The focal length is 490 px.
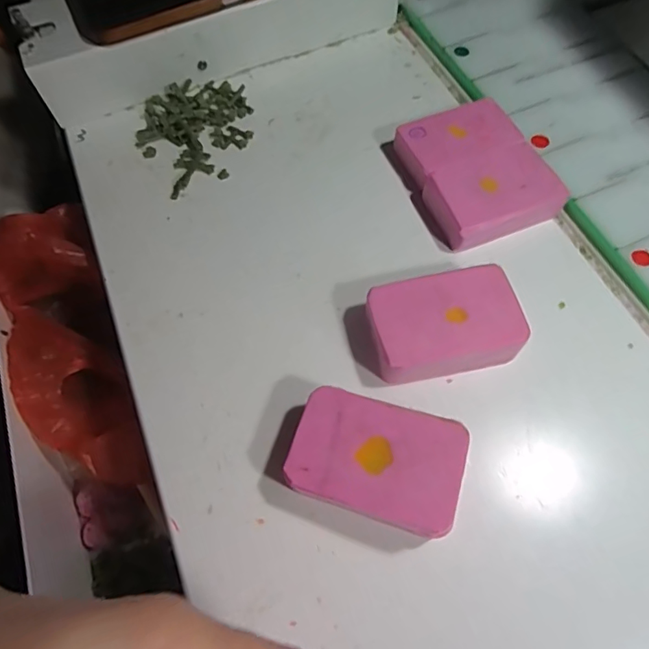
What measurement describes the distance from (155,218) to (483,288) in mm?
194

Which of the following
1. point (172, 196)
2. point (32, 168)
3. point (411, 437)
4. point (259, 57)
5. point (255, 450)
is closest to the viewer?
point (411, 437)

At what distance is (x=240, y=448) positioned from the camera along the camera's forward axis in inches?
9.10

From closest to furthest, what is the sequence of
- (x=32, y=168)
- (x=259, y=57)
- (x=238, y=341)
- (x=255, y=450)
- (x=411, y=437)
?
(x=411, y=437), (x=255, y=450), (x=238, y=341), (x=259, y=57), (x=32, y=168)

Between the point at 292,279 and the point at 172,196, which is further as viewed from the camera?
the point at 172,196

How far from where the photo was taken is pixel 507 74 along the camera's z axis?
0.329 m

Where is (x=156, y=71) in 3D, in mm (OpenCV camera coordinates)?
(-111, -168, 322)

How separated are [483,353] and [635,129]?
0.638 ft

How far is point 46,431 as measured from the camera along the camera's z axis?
11.57 inches

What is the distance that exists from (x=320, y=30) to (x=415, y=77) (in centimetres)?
7.7

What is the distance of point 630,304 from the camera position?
0.863 feet

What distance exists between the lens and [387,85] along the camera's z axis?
34.0 cm

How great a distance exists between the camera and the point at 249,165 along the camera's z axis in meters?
0.312

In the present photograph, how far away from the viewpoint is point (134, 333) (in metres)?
0.259

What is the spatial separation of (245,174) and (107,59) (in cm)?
11.1

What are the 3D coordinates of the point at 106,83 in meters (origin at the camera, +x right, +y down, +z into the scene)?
(-0.142, -0.157, 0.316)

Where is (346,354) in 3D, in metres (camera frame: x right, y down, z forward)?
(0.011, 0.015, 0.250)

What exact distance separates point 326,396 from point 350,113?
20.7cm

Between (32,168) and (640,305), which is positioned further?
(32,168)

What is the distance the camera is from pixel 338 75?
35.0 centimetres

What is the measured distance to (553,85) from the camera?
0.322 meters

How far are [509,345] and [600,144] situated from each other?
0.163 m

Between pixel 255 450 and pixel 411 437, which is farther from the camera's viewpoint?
pixel 255 450
